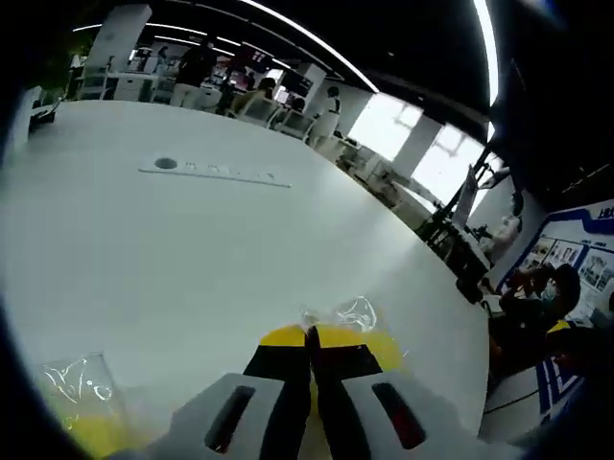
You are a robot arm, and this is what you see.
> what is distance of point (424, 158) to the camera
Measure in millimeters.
3985
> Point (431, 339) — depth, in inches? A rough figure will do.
9
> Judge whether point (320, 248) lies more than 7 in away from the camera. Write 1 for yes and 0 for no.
1
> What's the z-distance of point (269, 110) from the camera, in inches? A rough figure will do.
86
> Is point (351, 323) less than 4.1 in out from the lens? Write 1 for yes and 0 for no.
0
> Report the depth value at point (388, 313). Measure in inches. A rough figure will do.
9
